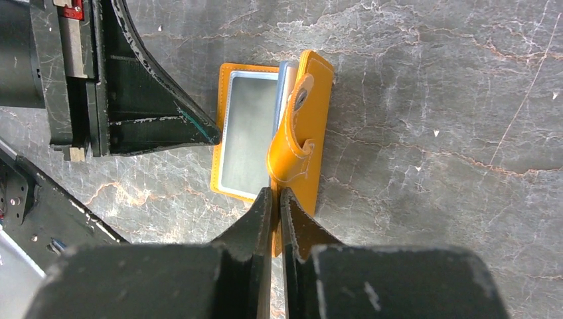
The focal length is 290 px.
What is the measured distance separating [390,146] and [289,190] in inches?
3.35

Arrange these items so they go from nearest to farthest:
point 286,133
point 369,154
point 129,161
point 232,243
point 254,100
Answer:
1. point 232,243
2. point 286,133
3. point 369,154
4. point 254,100
5. point 129,161

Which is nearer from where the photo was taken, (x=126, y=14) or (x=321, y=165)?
(x=126, y=14)

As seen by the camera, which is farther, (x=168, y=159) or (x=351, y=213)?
(x=168, y=159)

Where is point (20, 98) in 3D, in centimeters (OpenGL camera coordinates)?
(-13.7, 3.3, -15.1)

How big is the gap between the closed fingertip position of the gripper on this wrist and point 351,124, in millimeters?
78

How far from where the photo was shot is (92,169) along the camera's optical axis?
31.3cm

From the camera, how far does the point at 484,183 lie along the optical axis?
165 millimetres

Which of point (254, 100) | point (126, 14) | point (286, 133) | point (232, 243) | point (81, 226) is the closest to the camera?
point (232, 243)

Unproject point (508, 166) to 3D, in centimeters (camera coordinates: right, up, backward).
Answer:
(12.8, -0.3, -15.9)

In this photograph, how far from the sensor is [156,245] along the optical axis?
3.5 cm

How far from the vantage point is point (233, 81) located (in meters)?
0.225

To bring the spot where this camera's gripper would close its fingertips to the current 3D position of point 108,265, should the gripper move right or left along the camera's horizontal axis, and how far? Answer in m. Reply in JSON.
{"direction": "left", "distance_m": 0.018}

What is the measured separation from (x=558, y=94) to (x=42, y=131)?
47.7 cm

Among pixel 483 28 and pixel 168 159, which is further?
pixel 168 159

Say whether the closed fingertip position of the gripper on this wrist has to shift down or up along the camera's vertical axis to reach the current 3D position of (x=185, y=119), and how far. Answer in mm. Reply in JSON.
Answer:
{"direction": "up", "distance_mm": 46}

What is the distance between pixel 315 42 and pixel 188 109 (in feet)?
0.327

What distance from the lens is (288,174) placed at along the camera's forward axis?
5.53 inches

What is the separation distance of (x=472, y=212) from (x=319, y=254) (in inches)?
6.89

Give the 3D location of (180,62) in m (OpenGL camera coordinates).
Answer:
(-0.086, 0.085, -0.249)

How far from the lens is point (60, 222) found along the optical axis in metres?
0.344

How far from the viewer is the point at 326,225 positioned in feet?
0.679

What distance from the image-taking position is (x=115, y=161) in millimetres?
296

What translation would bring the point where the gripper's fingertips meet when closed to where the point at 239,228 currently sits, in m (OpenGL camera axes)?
(-0.011, -0.005, 0.059)

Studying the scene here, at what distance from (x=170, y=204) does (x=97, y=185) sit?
0.355 feet

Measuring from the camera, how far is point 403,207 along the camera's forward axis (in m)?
0.184

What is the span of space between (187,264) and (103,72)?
0.531 feet
